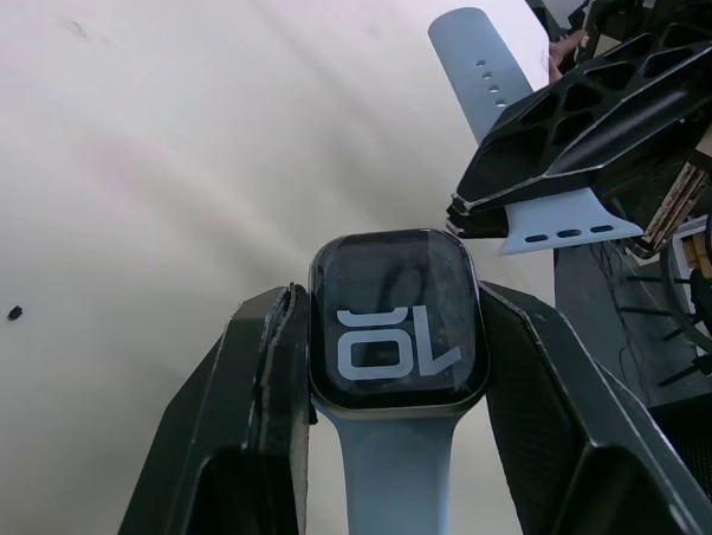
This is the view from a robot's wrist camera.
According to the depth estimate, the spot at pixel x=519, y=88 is 139 mm from the camera.
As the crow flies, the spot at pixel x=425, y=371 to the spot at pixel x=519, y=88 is 98 mm.
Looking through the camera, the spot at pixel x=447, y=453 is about 91 mm away.
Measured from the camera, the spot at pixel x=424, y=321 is 87 mm away.
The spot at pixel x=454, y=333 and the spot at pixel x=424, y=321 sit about 6 mm from each other.
